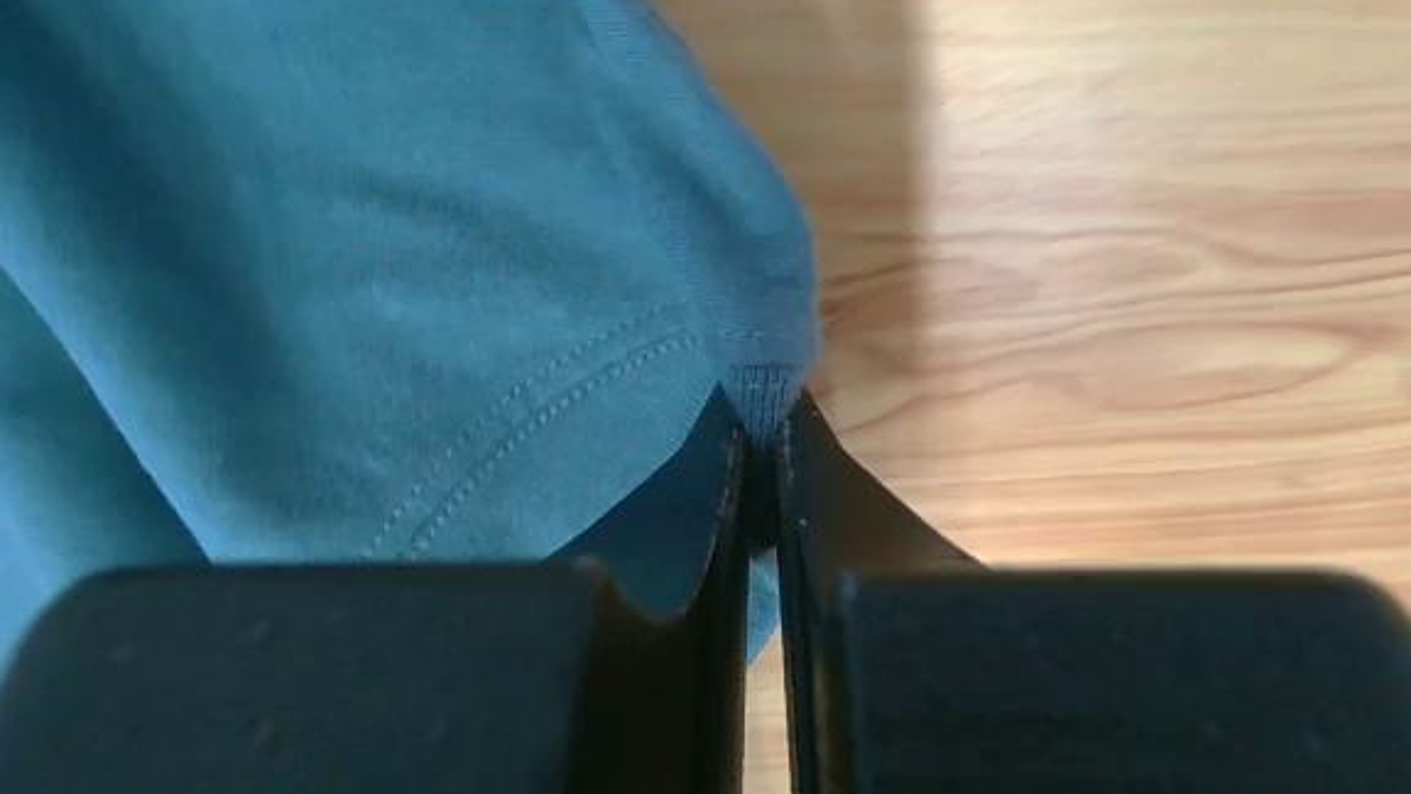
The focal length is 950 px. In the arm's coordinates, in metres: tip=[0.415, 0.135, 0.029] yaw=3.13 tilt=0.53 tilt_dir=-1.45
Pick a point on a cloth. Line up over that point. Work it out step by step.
Cloth: at (395, 238)
Spot straight below the gripper: (770, 386)
Gap right in the image ≈ -0.060 m
Gap up in the image ≈ 0.024 m
Image right, in the arm's axes = (cos(yaw), sin(yaw)) = (cos(3.13), sin(3.13)) = (-1.000, 0.012)
Image up, in the arm's axes = (-sin(yaw), cos(yaw)) = (-0.012, -1.000)
Move = gap right × image right + gap up × image up = -0.060 × (-1.000, 0.012) + 0.024 × (-0.012, -1.000) = (0.060, -0.025) m
Goal = tip + move = (0.415, 0.135) + (0.060, -0.025) = (0.475, 0.110) m
Length of the move = √(0.060² + (-0.025)²) = 0.065 m
Lined up before moving (within 0.02 m)? 0.065 ≥ 0.02, so no
